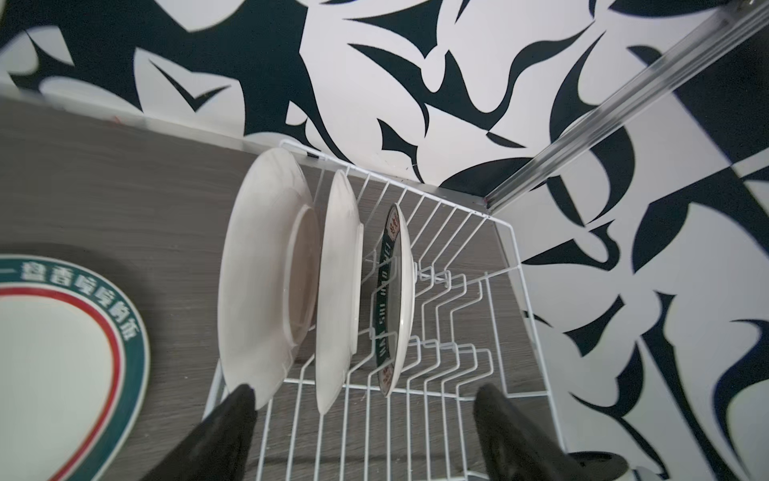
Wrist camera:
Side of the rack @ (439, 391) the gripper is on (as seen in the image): left
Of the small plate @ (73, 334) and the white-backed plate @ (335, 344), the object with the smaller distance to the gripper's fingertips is the white-backed plate.
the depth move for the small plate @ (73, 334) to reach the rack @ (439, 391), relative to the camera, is farther
